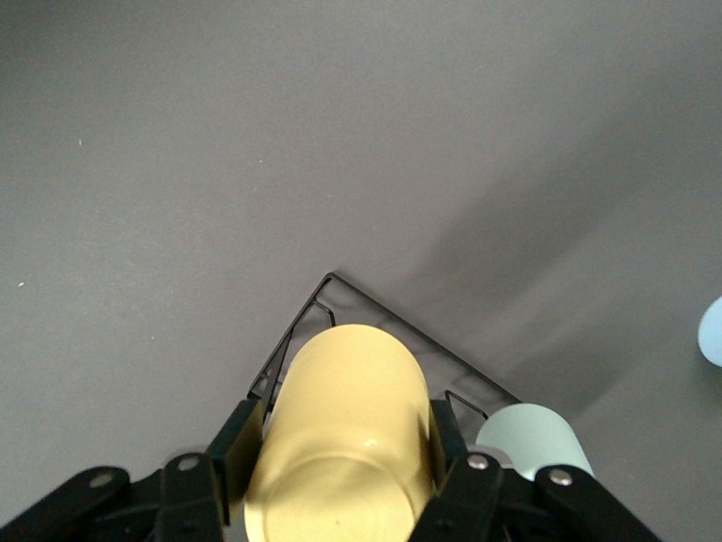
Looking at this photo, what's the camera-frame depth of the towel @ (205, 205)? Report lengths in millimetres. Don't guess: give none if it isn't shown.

none

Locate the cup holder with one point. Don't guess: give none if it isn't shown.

(340, 295)

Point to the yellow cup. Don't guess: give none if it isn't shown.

(340, 435)

